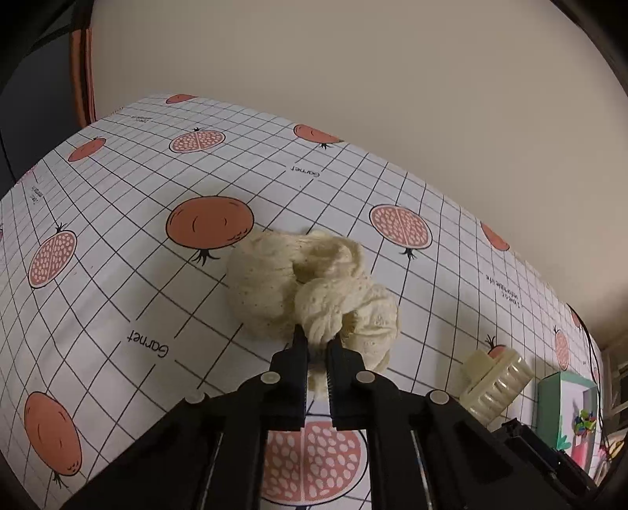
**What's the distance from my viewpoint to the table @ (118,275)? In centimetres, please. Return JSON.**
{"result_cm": 13.2}

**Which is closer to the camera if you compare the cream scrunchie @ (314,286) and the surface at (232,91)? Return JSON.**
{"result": "cream scrunchie @ (314,286)"}

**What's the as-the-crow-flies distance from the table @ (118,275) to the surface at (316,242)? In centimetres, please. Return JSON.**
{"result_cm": 14.3}

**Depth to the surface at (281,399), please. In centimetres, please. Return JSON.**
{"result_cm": 7.2}

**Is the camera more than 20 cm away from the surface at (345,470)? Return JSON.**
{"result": false}

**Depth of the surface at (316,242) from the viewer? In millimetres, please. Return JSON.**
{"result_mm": 137}

